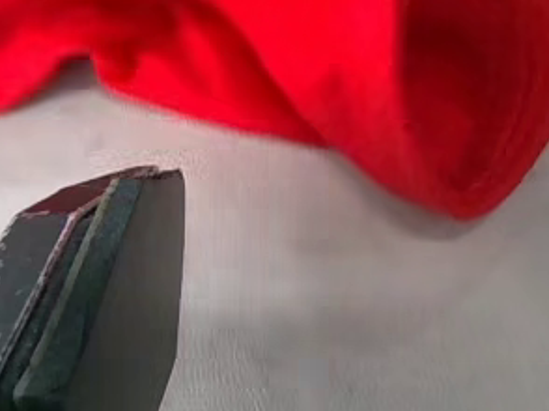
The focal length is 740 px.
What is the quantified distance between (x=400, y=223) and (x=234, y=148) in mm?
30

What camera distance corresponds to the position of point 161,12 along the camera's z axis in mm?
110

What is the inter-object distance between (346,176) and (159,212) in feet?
0.124

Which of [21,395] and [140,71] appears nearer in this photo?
[21,395]

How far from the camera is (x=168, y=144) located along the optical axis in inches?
4.55

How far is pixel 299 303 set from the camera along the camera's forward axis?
0.365 ft

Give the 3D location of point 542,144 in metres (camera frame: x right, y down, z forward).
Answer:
(0.035, -0.008, 0.095)

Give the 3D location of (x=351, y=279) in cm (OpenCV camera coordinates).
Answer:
(1.2, 1.1, 11.0)

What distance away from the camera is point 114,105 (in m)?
0.120

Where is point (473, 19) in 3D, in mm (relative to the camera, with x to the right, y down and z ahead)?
(28, -26, 100)

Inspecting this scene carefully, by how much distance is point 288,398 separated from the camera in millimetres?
106

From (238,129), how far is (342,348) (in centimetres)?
3.7

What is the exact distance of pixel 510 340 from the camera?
0.334ft

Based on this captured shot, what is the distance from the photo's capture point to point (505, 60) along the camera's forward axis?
0.313 ft

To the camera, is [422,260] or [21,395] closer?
[21,395]

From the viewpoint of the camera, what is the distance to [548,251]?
0.104 meters

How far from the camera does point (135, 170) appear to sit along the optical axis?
0.092 metres

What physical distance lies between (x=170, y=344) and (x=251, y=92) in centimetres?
4.1

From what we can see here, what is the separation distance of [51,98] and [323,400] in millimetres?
66

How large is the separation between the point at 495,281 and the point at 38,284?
65mm

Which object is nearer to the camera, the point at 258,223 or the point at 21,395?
the point at 21,395
